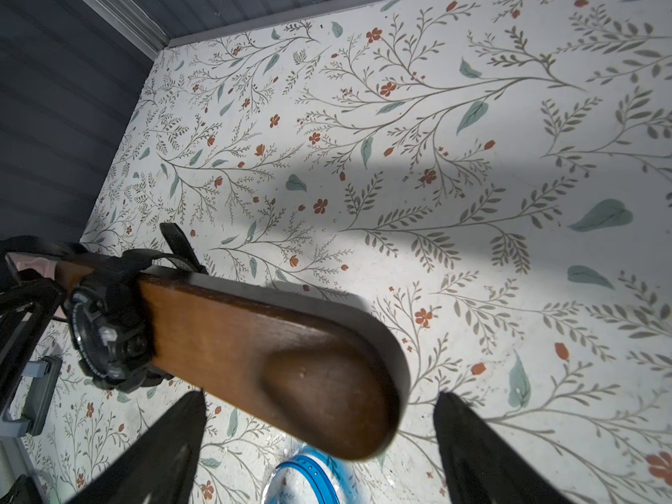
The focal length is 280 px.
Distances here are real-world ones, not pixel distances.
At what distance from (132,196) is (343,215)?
41.4 centimetres

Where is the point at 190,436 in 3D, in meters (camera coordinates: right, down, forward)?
(-0.044, 0.052, 0.084)

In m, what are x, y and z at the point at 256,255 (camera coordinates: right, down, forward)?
(-0.091, 0.003, 0.319)

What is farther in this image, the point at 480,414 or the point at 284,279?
the point at 284,279

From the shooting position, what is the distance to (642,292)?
0.593 feet

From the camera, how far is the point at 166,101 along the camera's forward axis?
1.628 feet

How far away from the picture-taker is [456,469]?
0.085 m

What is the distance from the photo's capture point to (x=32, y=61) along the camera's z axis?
464 millimetres

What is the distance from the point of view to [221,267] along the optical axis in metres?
0.338

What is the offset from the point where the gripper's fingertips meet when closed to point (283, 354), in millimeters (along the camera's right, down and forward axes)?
(-15, -15, 4)

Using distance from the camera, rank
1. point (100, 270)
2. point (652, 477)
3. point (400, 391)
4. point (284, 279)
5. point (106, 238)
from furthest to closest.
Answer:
point (106, 238) > point (284, 279) > point (652, 477) > point (100, 270) > point (400, 391)

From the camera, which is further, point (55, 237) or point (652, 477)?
point (55, 237)

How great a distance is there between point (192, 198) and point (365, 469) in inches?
14.42

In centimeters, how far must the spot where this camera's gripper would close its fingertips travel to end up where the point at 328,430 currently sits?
0.7

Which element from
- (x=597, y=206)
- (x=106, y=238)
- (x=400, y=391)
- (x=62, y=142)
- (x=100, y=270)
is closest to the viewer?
(x=400, y=391)

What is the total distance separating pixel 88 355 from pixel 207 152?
13.04 inches

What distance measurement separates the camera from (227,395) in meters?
0.117

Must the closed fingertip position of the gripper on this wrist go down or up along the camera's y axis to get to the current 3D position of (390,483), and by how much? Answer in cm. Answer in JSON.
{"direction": "down", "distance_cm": 11.1}

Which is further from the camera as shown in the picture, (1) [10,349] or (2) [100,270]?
(1) [10,349]

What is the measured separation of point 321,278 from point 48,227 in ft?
2.012

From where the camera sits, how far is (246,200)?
34.7 centimetres

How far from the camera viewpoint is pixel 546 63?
0.233 metres

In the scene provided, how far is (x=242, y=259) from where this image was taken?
12.86 inches

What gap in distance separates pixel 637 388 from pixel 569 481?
6.4cm

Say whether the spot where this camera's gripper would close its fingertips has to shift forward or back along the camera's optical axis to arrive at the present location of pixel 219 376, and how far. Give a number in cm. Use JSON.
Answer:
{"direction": "forward", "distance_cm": 2.2}

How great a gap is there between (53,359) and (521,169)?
2.256ft

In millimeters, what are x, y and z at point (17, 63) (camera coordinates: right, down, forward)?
(-545, -301, 449)
